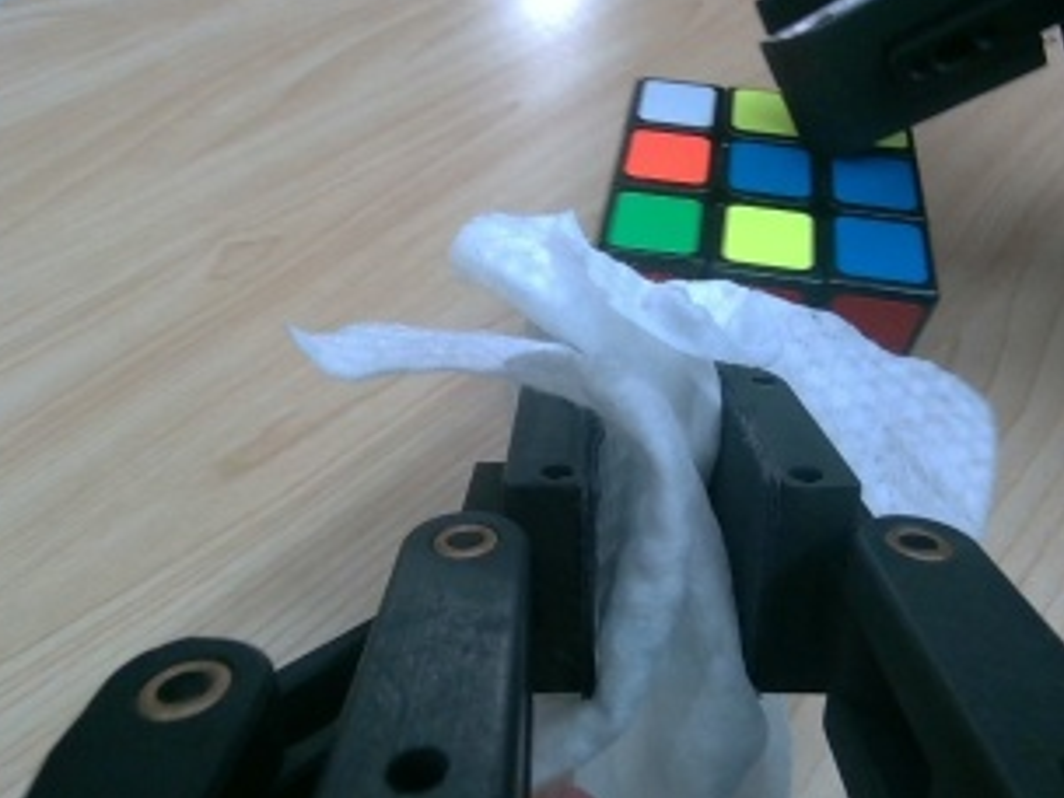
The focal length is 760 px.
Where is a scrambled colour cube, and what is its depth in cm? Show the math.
Pixel: (771, 204)
Edge pixels: (618, 159), (927, 247)
Span in pixels = sqrt((927 - 618)^2 + (247 - 159)^2) = 321 px
True span ≈ 5.5 cm
Distance = focal length * true span / span in pixels = 760 * 5.5 / 321 = 13.0 cm
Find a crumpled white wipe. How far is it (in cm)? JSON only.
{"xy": [607, 309], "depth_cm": 9.1}
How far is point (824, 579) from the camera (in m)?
0.07
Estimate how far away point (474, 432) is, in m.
0.17
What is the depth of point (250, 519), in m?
0.16
